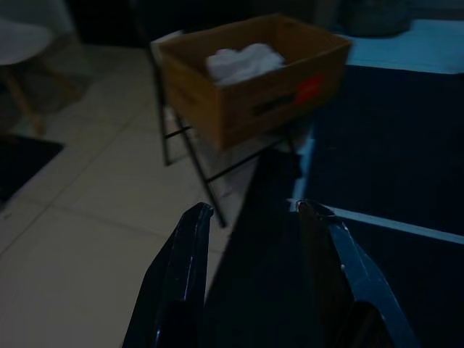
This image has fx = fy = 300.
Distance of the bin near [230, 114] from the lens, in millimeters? About 690 millimeters from the camera.
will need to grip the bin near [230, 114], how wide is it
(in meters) roughly 0.518 meters
